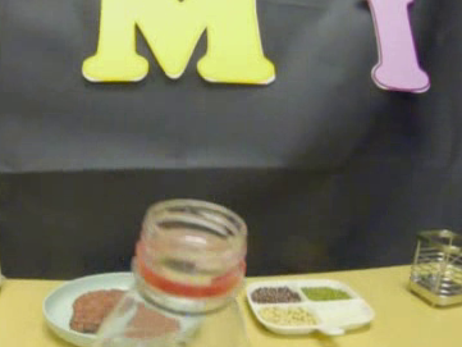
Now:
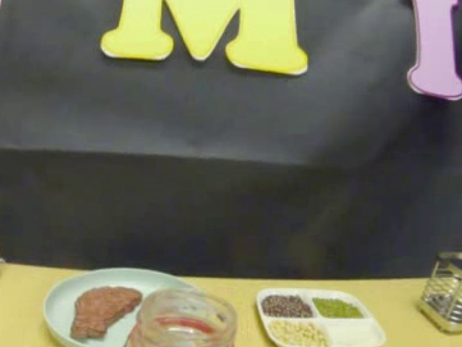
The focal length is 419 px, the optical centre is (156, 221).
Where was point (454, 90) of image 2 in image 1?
[420, 83]
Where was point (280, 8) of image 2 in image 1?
[245, 23]
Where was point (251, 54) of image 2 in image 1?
[221, 68]
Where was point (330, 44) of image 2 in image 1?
[295, 52]
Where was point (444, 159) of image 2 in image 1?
[419, 151]
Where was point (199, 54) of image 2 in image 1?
[173, 72]
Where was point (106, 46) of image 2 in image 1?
[87, 72]
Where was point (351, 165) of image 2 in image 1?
[327, 164]
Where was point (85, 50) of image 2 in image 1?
[68, 77]
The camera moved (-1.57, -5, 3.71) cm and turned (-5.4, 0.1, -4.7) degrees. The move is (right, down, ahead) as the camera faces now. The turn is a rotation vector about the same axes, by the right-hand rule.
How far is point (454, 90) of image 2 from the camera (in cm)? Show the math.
Same point in image 1: (420, 83)
Lens distortion: too large to triangulate
Estimated depth ≈ 67.0 cm
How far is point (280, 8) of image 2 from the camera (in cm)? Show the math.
Same point in image 1: (245, 23)
Lens distortion: too large to triangulate
Estimated depth ≈ 61.1 cm
